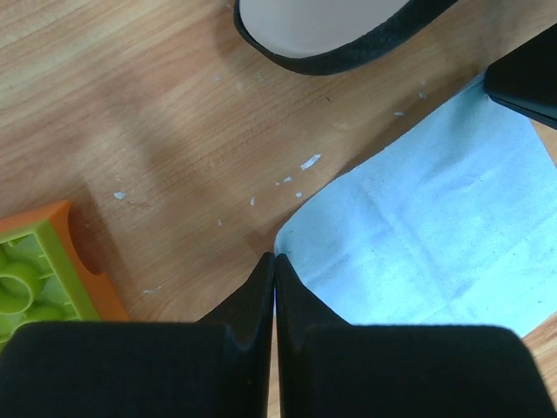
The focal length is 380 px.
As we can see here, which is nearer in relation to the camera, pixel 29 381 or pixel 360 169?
pixel 29 381

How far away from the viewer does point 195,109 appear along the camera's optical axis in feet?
0.421

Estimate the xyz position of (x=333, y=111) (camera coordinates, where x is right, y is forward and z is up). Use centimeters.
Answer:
(2.0, 13.8, 3.6)

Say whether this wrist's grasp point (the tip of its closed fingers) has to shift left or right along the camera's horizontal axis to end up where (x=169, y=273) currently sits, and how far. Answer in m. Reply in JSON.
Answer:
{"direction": "left", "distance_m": 0.040}

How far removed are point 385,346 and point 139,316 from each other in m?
0.137

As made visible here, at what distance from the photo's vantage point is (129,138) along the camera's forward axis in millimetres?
127

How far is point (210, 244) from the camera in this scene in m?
0.145

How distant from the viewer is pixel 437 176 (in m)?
0.155

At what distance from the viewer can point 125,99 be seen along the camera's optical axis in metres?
0.123

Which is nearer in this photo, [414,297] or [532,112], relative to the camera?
[532,112]

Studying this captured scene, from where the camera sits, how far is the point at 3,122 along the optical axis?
0.118 meters

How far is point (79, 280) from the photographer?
0.114 metres

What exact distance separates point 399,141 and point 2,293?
0.143 meters

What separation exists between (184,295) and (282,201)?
5.4cm

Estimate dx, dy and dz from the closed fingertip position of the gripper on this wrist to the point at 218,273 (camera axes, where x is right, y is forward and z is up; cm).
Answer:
(-2.2, 0.1, -0.6)

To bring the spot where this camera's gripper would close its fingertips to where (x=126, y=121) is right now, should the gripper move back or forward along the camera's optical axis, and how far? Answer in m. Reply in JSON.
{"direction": "back", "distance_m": 0.024}

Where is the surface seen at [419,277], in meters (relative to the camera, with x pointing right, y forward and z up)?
(0.063, 0.169, -0.031)

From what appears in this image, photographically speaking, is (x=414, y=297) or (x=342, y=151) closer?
(x=342, y=151)

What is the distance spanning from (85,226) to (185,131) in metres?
0.050

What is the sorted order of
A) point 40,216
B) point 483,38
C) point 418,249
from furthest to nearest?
point 418,249 > point 483,38 > point 40,216

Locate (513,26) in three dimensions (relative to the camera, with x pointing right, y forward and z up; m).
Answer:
(0.088, 0.141, 0.068)

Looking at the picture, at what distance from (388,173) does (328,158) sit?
0.026 meters

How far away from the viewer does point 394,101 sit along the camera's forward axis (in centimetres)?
14.1

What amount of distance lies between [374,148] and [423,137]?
0.021 m

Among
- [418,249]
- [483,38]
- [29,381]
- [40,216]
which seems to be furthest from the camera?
[418,249]

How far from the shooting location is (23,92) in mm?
116

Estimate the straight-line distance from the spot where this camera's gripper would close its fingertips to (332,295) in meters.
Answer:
0.034
